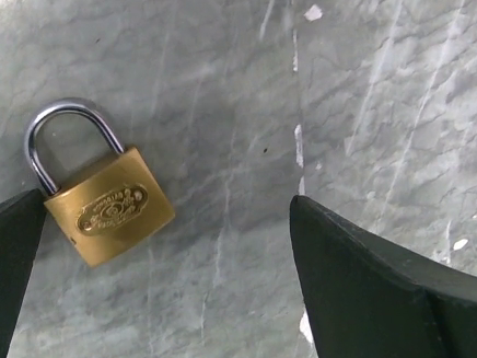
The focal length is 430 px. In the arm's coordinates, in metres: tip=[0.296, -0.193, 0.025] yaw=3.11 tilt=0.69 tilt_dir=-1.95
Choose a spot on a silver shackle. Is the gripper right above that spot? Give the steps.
Silver shackle: at (70, 105)
Going straight down, the gripper lands at: (162, 198)
Gap right in the picture ≈ -0.030 m
Gap up in the picture ≈ 0.033 m
Picture right, in the arm's axes = (cos(yaw), sin(yaw)) = (cos(3.11), sin(3.11)) = (-1.000, 0.032)
Picture up, in the arm's axes = (-sin(yaw), cos(yaw)) = (-0.032, -1.000)
Move = gap right × picture right + gap up × picture up = -0.030 × (-1.000, 0.032) + 0.033 × (-0.032, -1.000) = (0.029, -0.034) m
New position = tip + move = (0.296, -0.193) + (0.029, -0.034) = (0.325, -0.227) m
Length of the move = √(0.029² + (-0.034)²) = 0.045 m
Lined up (within 0.02 m)? 0.045 ≥ 0.02, so no
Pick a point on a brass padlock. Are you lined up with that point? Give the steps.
Brass padlock: at (119, 206)
Going straight down, the gripper lands at: (162, 198)
Gap right in the picture ≈ -0.016 m
Gap up in the picture ≈ -0.002 m
Picture right, in the arm's axes = (cos(yaw), sin(yaw)) = (cos(3.11), sin(3.11)) = (-1.000, 0.032)
Picture up, in the arm's axes = (-sin(yaw), cos(yaw)) = (-0.032, -1.000)
Move = gap right × picture right + gap up × picture up = -0.016 × (-1.000, 0.032) + (-0.002) × (-0.032, -1.000) = (0.016, 0.001) m
New position = tip + move = (0.296, -0.193) + (0.016, 0.001) = (0.312, -0.192) m
Length of the move = √(0.016² + 0.001²) = 0.016 m
Lined up (within 0.02 m)? 0.016 < 0.02, so yes
